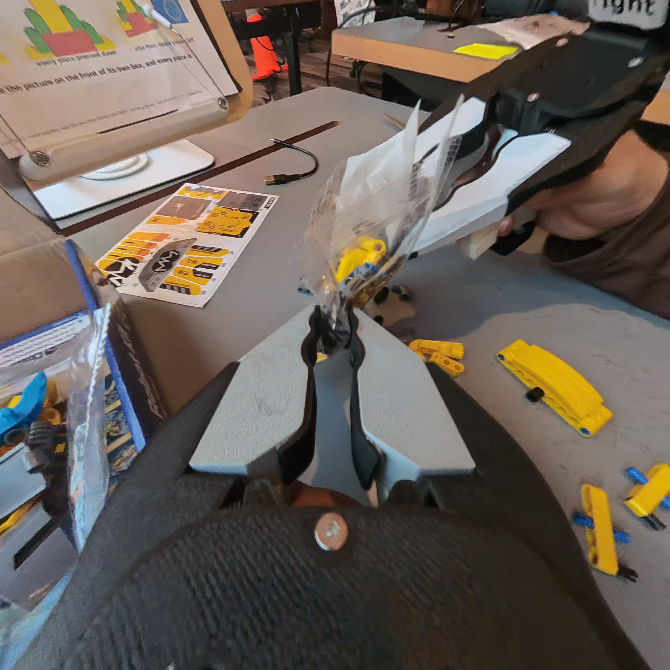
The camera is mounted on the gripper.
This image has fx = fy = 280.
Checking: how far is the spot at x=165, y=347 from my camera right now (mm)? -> around 215 mm
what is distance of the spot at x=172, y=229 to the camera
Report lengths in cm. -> around 30.3 cm
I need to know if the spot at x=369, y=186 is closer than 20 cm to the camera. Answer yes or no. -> yes
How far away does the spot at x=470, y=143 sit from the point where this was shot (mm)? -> around 176 mm
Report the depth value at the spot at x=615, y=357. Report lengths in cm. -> around 21.5 cm
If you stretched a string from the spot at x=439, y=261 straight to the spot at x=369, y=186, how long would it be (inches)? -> around 6.9 in
